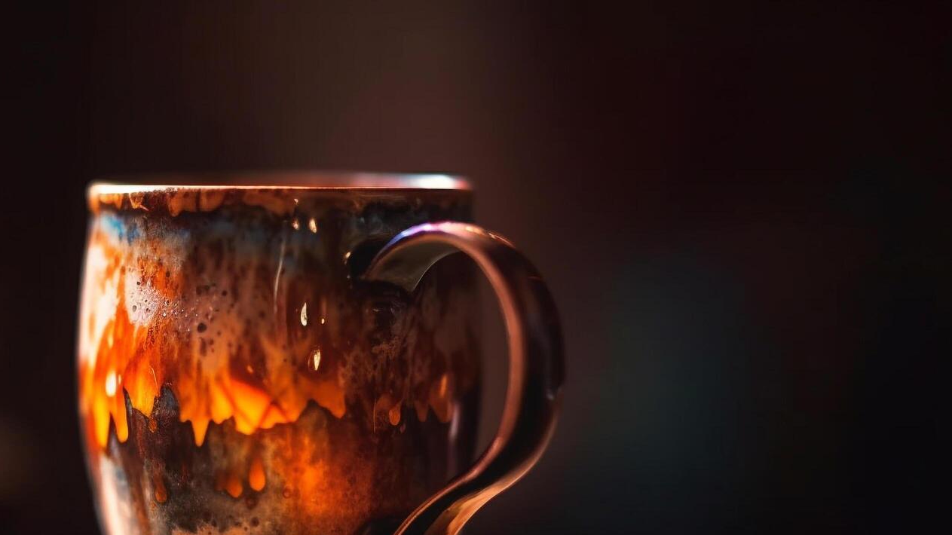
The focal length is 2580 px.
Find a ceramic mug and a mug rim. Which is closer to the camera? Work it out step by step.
Ceramic mug: pixel (298, 402), depth ≈ 52.5 cm
Mug rim: pixel (285, 182), depth ≈ 65.2 cm
Compare the depths: 52.5 < 65.2
Answer: ceramic mug
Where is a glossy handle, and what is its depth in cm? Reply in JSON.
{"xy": [518, 397], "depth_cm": 50.5}
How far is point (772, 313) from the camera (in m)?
0.750
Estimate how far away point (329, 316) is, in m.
0.526
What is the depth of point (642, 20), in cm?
74.9
